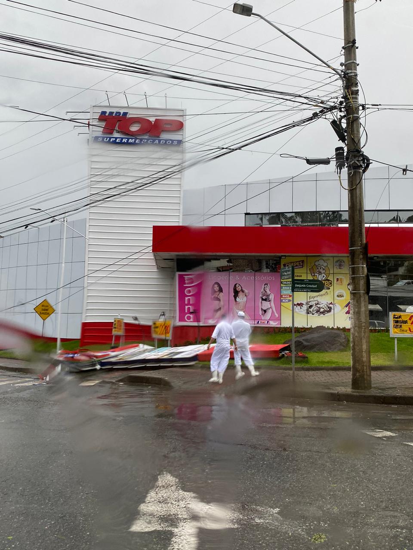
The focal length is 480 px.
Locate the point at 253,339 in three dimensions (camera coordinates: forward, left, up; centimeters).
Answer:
(2027, -201, -276)

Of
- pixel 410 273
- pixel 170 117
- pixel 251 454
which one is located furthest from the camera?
pixel 170 117

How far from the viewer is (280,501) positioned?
3.96 meters

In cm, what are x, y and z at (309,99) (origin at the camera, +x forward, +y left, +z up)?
(1177, -255, 436)

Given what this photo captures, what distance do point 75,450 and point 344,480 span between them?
3055 millimetres

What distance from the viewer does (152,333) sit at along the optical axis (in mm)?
20156

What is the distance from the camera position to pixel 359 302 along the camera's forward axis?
10422 mm

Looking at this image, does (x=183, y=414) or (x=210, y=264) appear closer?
(x=183, y=414)

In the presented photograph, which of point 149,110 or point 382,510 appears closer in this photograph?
point 382,510

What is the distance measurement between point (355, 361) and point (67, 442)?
667 cm

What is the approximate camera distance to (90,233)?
24.2 m

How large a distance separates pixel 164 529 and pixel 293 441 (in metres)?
2.99

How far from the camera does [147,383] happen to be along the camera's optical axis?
530 inches

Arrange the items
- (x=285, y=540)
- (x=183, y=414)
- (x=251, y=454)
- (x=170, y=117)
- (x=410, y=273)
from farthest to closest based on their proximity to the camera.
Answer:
(x=170, y=117) → (x=410, y=273) → (x=183, y=414) → (x=251, y=454) → (x=285, y=540)

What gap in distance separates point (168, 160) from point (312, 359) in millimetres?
8233

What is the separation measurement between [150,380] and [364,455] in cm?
875

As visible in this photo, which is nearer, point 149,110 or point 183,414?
point 183,414

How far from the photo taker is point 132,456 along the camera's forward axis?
5246mm

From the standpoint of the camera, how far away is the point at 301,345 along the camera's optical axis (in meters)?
16.8

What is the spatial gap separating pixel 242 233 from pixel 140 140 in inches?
315

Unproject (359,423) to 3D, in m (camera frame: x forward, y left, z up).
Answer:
(7.38, -2.38, -2.31)

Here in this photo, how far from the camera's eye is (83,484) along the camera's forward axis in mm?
4398

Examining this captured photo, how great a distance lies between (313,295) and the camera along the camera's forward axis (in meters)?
20.6
